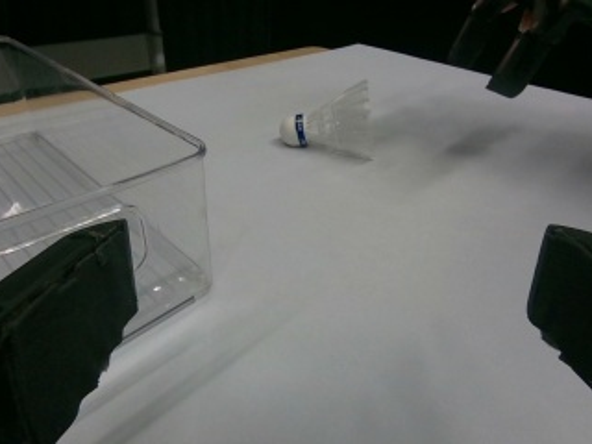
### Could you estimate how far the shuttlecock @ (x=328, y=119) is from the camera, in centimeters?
34.9 centimetres

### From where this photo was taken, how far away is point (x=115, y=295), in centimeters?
8.1 centimetres

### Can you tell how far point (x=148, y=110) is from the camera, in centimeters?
40.0 centimetres

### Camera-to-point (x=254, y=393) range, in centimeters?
16.3 centimetres

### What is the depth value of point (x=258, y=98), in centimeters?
43.8 centimetres

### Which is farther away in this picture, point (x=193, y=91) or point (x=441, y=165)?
point (x=193, y=91)

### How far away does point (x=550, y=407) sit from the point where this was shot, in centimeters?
16.6 centimetres

